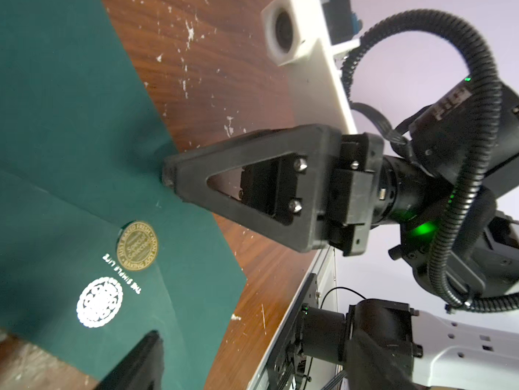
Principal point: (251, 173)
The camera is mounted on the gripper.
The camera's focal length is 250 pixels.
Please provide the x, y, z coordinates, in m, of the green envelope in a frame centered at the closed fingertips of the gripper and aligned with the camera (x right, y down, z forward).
(-0.081, -0.069, -0.003)
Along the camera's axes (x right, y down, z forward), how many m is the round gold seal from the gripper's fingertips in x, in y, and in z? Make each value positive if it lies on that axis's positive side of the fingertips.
(-0.062, -0.022, 0.037)
